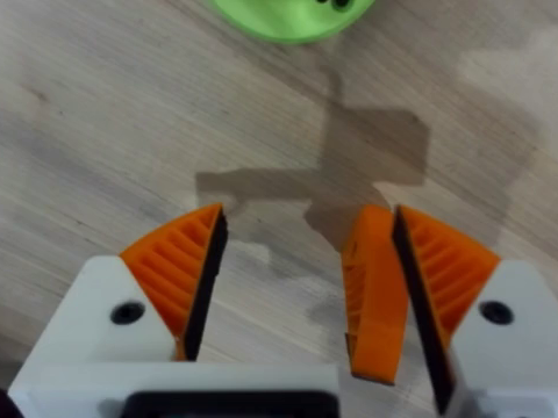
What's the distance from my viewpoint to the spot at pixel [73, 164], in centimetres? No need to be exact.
It's 25 centimetres away.
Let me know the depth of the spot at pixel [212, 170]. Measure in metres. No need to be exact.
Depth: 0.24 metres.
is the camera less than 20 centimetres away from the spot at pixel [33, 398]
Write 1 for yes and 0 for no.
1
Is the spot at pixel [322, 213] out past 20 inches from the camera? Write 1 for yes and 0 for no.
0
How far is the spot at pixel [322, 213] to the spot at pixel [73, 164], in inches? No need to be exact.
I get 6 inches.
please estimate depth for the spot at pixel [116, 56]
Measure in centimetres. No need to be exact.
Approximately 22 centimetres.
